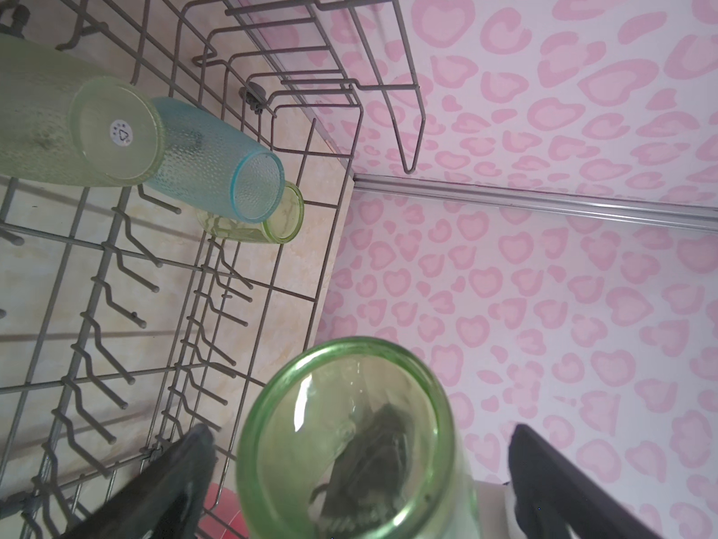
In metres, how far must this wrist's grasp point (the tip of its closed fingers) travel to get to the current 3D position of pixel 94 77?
0.204

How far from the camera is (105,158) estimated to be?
16.7 cm

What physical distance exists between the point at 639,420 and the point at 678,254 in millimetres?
309

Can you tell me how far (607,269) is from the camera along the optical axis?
0.623 metres

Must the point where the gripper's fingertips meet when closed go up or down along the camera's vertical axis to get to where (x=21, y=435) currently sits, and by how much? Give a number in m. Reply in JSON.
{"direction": "down", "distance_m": 0.082}

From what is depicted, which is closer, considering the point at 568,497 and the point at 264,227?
the point at 568,497

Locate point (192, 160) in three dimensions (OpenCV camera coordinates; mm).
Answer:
(-128, -78, 231)

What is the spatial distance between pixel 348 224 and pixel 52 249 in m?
0.633

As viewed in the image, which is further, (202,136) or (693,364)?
(693,364)

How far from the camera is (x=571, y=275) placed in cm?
64.3

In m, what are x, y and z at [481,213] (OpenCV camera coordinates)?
(0.293, -0.126, 0.723)

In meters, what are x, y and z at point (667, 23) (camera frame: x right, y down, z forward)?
(0.316, -0.234, 0.308)

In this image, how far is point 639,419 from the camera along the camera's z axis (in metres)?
0.573

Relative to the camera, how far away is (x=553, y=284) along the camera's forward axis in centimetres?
65.2

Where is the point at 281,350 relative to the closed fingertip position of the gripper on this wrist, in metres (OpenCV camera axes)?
(-0.156, 0.103, 0.515)

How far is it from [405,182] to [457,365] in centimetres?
43.3

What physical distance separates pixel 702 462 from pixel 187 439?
0.846 meters

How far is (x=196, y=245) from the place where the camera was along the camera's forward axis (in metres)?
0.383

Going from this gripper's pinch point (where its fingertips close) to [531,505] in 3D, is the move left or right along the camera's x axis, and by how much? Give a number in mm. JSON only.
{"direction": "right", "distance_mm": 49}

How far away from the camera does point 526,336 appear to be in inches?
25.73

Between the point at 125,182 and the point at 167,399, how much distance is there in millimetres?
304

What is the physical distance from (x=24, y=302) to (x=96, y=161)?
0.562 feet

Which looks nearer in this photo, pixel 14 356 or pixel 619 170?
pixel 14 356

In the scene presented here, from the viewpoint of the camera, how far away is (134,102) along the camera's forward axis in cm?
17.1

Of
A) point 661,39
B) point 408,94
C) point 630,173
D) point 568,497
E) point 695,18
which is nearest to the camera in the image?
point 568,497

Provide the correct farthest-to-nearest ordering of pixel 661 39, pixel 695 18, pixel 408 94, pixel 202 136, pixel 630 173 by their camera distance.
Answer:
pixel 630 173, pixel 408 94, pixel 661 39, pixel 695 18, pixel 202 136

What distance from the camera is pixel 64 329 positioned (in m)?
0.271
